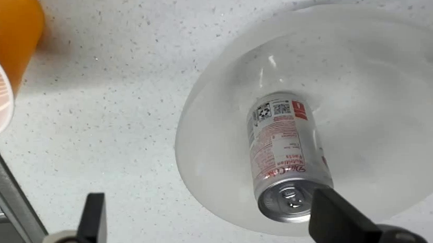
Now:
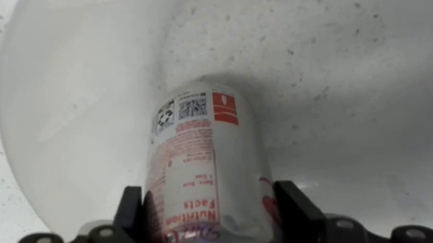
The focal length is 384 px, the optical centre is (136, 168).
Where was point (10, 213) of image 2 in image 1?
[84, 171]
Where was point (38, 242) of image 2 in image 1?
on the gripper
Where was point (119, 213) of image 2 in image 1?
on the gripper
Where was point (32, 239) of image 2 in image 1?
on the gripper
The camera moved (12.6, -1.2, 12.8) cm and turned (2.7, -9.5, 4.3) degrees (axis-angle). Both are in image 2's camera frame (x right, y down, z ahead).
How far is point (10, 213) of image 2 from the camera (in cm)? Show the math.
Match in image 1: (84, 171)
Lens distortion: small
Corrected for the turn = (84, 171) rotated by (-2.7, 9.5, -4.3) degrees = (149, 191)
Disparity in x = 149 - 10 = 139 px
Pixels from centre = 149 - 136 = 13 px
Depth = (focal length * move right - pixels from centre * move ahead) / disparity = (384 * 12.6 - 13 * 12.8) / 139 = (4838.4 - 166.4) / 139 = 4672 / 139 = 33.6 cm
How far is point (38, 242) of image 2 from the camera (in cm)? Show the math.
Match in image 1: it moves with the camera, so can't triangulate
Depth: about 11.5 cm
